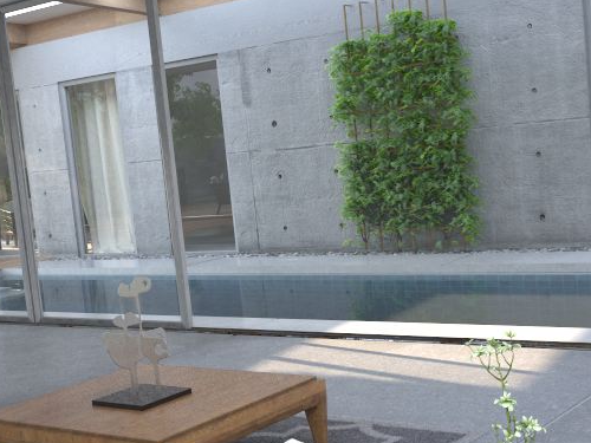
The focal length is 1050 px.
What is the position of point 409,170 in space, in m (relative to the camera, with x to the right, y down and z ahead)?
(1.20, -0.53, 11.19)

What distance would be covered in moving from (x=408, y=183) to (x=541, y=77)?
1.77m

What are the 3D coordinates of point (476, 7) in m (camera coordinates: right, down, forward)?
(1.82, -2.15, 10.79)

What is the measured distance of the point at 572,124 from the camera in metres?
10.3

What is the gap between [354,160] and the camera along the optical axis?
38.2ft

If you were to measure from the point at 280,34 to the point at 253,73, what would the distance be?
60 cm

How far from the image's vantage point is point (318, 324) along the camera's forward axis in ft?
25.3

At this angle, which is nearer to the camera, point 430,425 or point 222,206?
point 430,425

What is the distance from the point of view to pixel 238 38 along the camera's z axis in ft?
41.4

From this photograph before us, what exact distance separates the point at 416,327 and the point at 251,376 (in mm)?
2817

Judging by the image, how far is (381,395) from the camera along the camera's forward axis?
5.46 metres

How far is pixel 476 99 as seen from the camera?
35.8ft

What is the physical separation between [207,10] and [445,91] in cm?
353

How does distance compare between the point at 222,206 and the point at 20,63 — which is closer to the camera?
the point at 20,63

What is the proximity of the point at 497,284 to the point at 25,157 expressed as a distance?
4.21m

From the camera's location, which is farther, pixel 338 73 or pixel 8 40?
pixel 338 73

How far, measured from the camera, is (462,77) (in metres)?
10.7

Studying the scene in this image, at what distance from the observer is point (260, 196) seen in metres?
12.7

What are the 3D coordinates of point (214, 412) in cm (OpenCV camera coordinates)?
(-31, 74, 402)

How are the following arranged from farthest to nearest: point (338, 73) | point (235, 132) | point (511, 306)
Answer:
1. point (235, 132)
2. point (338, 73)
3. point (511, 306)

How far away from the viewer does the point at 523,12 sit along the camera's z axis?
10.5 meters

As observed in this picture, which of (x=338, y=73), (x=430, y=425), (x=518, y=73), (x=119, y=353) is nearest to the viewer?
(x=119, y=353)

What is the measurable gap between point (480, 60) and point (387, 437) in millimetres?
6850
